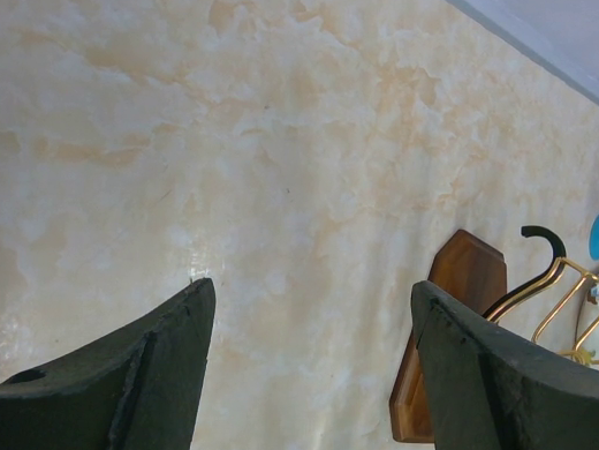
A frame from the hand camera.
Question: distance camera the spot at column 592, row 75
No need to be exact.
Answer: 59 cm

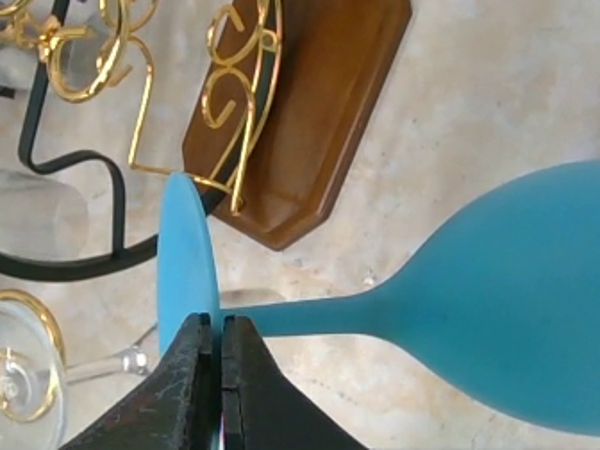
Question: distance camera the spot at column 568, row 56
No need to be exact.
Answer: 41 cm

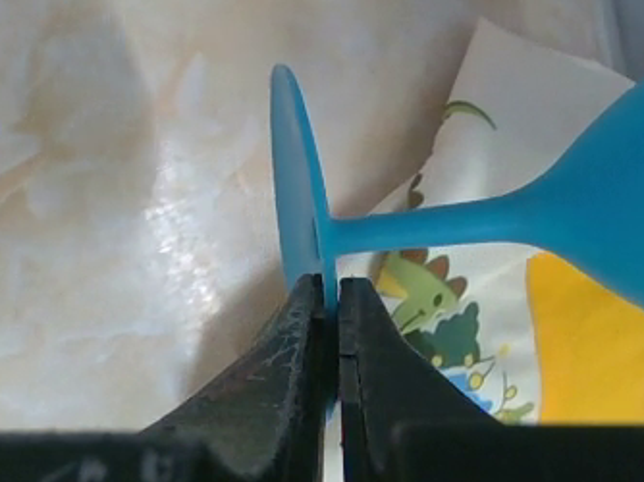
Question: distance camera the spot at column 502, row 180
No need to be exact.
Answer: 26 cm

